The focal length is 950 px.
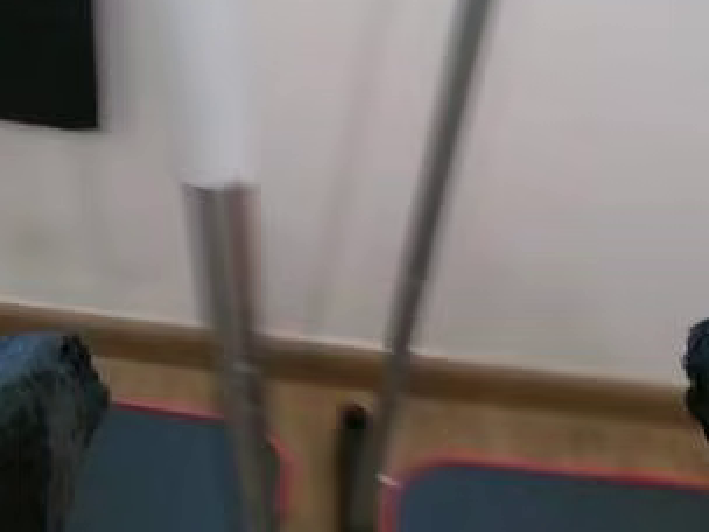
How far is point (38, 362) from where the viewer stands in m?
0.090

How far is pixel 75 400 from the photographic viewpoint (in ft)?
0.318

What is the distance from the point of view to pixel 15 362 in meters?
0.088

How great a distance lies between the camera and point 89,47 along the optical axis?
29.42 inches

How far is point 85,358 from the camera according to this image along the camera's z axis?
0.103 meters

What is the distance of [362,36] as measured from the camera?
78.0 centimetres

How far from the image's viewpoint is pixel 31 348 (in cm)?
9.2
